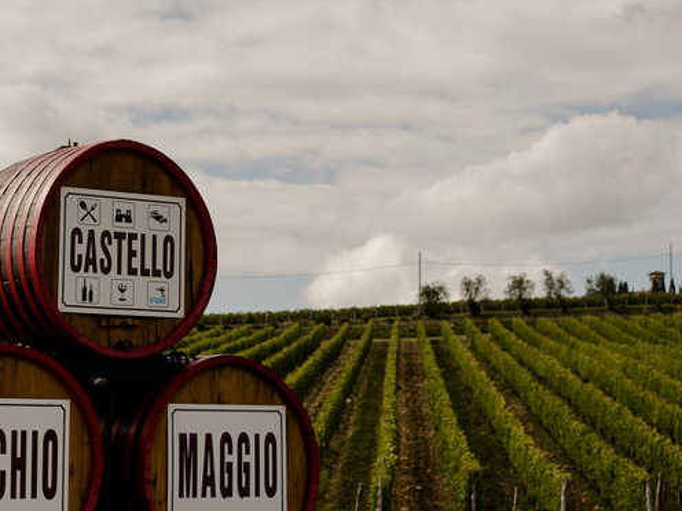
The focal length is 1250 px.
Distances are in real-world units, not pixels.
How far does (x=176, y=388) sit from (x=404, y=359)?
129ft

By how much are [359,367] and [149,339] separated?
35.6m

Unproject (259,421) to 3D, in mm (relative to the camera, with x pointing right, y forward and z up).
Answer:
(-732, 11152, -1482)

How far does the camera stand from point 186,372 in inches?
419

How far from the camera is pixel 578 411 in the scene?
3404cm

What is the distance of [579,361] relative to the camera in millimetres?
39381

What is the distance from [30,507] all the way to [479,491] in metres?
18.0

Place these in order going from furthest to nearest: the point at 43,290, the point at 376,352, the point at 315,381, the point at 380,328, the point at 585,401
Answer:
the point at 380,328
the point at 376,352
the point at 315,381
the point at 585,401
the point at 43,290

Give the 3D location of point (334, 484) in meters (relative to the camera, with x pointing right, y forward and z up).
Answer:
(-0.14, 27.92, -5.11)

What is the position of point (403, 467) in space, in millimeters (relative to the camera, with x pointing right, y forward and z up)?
(1478, 29833, -5047)

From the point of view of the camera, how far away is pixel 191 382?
10.7 metres

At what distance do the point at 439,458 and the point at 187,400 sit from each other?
2053 centimetres

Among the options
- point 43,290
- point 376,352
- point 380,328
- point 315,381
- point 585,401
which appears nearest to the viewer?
point 43,290

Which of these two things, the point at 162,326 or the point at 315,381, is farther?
the point at 315,381

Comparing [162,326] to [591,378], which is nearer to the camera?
[162,326]

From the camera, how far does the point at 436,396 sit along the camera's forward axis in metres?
36.8

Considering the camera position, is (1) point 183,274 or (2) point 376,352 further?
(2) point 376,352

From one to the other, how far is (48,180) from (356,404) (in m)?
28.6

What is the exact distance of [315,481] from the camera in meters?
11.4

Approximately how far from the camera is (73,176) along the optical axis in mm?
10454

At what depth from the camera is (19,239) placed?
10.1 metres

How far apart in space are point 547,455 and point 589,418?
12.5 feet

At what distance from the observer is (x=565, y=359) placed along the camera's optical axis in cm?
4163
